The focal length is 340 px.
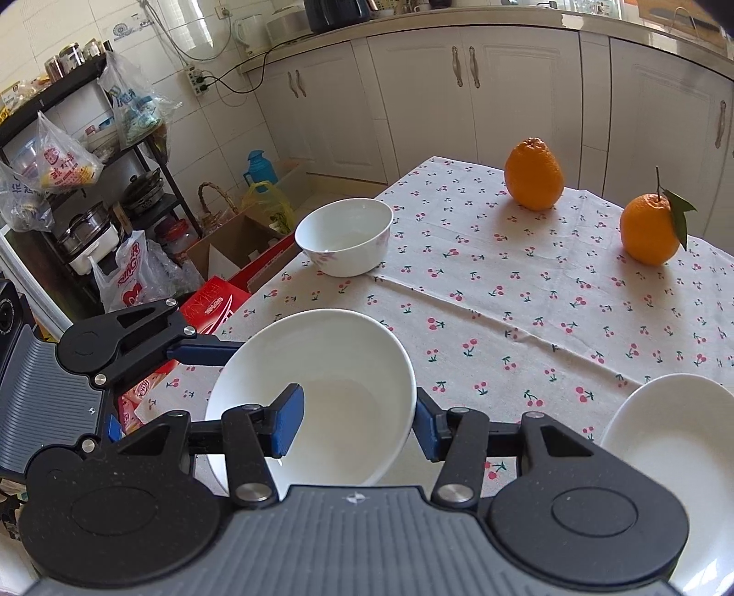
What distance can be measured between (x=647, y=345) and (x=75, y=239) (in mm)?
1527

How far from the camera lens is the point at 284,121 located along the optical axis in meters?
1.582

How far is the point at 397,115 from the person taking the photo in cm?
114.8

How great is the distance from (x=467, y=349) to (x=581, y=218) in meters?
0.256

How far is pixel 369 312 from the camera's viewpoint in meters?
0.343

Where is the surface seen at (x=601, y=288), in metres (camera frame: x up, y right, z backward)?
(0.028, 0.255, -0.286)

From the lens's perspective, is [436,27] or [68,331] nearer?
[68,331]

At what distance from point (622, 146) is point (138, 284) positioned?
160.6 cm

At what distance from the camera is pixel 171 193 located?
1377 millimetres

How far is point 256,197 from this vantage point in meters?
1.302

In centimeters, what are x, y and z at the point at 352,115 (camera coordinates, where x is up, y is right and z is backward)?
(85.3, -1.3, -128.9)

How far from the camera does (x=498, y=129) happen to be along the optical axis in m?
0.926

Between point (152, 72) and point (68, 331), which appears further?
point (152, 72)

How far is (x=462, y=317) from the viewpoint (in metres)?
0.309

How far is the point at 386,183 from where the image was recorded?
57.67 inches

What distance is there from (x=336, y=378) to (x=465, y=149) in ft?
3.796

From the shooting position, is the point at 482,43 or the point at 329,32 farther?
the point at 329,32

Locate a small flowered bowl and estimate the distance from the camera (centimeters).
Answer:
(344,236), 41.1 centimeters
